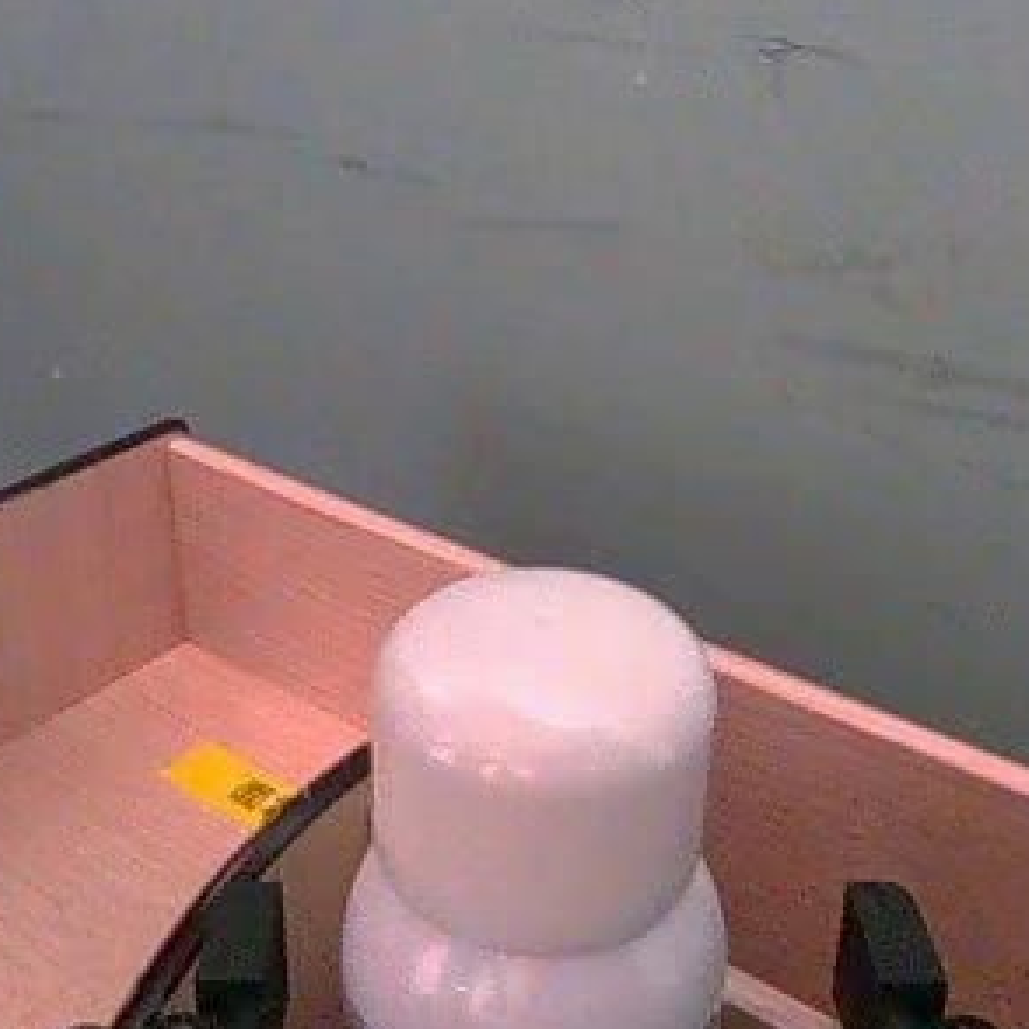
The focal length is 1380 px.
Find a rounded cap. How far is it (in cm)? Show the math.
Position in the image: (544, 719)
Edges: (518, 948), (558, 572)
Apparent size = sqrt((558 - 518)^2 + (948 - 572)^2) = 378 px
Physical size ≈ 3.9 cm
Distance = focal length * physical size / apparent size = 1380 * 3.9 / 378 = 14.2 cm
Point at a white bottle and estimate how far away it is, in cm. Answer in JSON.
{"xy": [533, 925], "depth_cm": 13.6}
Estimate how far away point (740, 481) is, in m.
0.322
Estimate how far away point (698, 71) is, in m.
0.289
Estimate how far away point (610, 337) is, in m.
0.330
